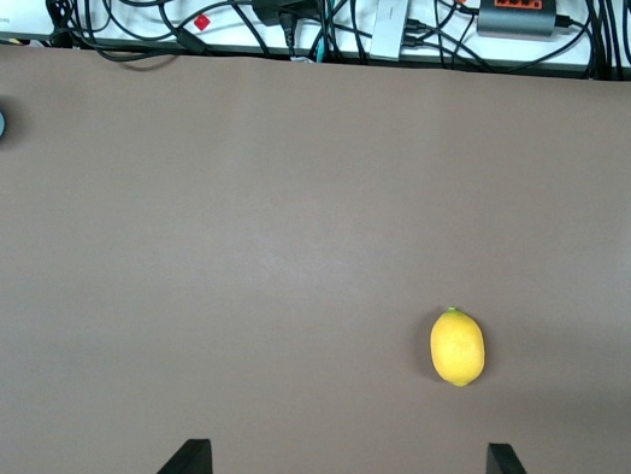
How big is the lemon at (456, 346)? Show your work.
Real size ≈ 8.9 cm
Endpoints: (456, 309), (456, 385)
Size in pixels = 385 − 309 = 76 px
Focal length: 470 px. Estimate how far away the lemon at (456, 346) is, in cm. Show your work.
Depth = focal length × real size / size in pixels = 470 × 8.9 / 76 = 55.0 cm
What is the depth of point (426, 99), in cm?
60.0
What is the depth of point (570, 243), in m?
0.580
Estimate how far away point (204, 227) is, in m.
0.625
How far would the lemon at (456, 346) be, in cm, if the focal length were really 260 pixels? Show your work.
Depth = focal length × real size / size in pixels = 260 × 8.9 / 76 = 30.4 cm
